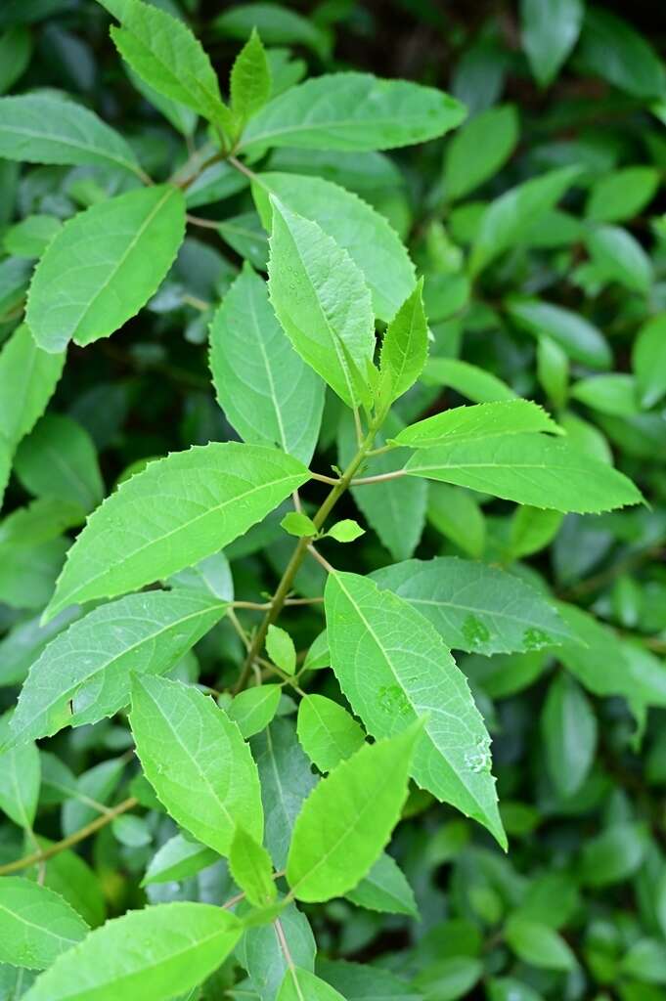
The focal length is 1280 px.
Which is closer: the green leaf at <411, 692>, the surface at <68, 501>?
green leaf at <411, 692>

Which is closer: the surface at <140, 272>, the surface at <126, 579>?
surface at <126, 579>

Distance, the green stem at <300, 555> to the surface at <126, 579>, in cm?
7.7

Please compute the straight-line distance between the green leaf at <411, 692> and the surface at <224, 369>. Measure in cm.
15.3

Would you say the green stem at <300, 555> sits under 30 cm away from the camera? (Y/N)
N

What's the z-distance of the surface at <224, 369> from the camera, in cm?
50.0

